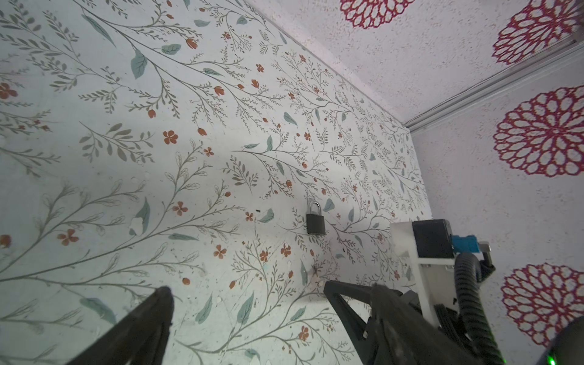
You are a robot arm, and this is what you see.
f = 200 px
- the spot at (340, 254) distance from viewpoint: 0.337 metres
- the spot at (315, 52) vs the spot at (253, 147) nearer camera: the spot at (253, 147)
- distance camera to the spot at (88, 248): 0.171 metres
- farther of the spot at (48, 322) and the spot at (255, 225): the spot at (255, 225)
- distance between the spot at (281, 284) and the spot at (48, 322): 0.208 metres
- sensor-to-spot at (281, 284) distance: 0.260 metres
